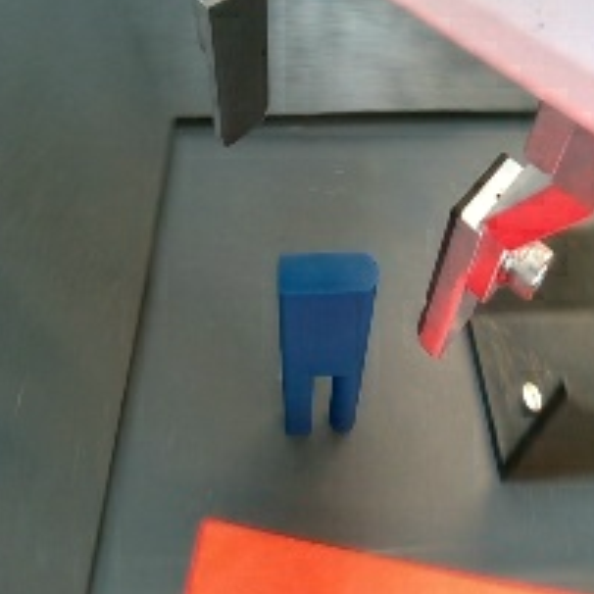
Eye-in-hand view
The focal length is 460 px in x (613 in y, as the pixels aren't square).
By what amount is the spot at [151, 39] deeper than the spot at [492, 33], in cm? 29 cm
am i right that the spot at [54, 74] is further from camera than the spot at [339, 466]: yes
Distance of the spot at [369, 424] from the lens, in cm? 26 cm
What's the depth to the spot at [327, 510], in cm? 24 cm
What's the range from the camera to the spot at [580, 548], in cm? 23 cm
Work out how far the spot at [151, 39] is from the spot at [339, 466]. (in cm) 28 cm
